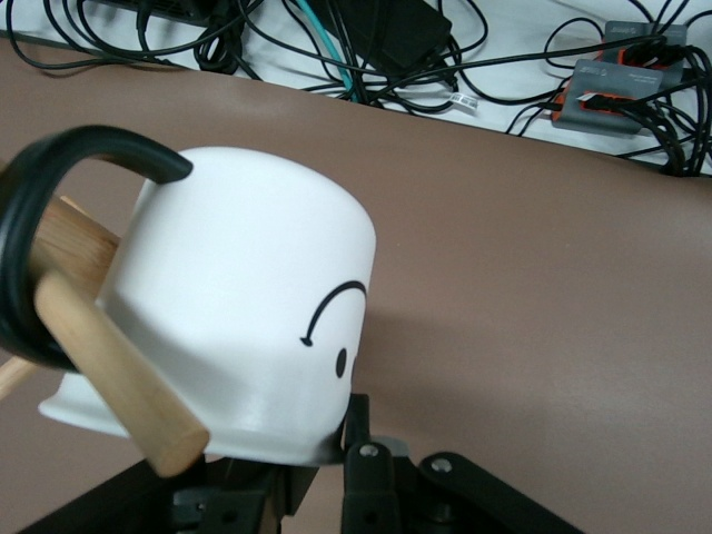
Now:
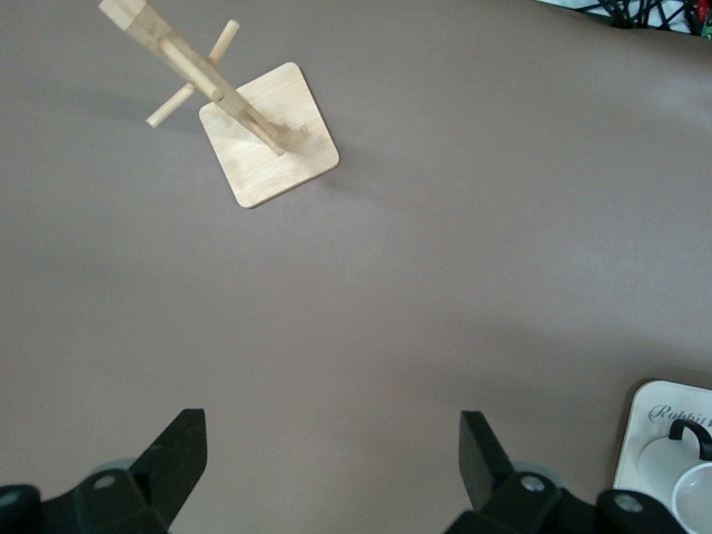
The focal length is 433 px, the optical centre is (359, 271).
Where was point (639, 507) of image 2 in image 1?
on the gripper
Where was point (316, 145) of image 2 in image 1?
hidden
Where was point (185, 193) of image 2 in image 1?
[86, 430]
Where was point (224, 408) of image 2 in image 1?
out of view
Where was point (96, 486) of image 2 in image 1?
on the gripper
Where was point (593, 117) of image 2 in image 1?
[673, 281]
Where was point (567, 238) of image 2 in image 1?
[684, 453]
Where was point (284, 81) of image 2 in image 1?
hidden
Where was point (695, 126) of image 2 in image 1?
out of view
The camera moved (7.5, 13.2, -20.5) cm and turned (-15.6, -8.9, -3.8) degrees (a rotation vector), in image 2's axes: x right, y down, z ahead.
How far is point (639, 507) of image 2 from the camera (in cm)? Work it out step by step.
Same point in image 1: it moves with the camera, so can't triangulate
Depth ≈ 9.4 cm
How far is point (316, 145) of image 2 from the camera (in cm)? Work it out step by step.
Same point in image 1: hidden, so can't triangulate
Depth ≈ 61.3 cm
